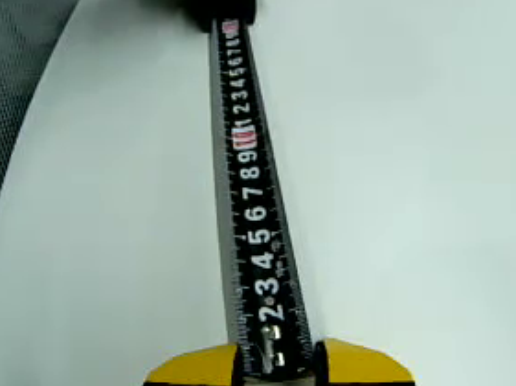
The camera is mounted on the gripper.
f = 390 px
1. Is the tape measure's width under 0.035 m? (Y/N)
Y
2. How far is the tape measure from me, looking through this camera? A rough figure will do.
0.12 m
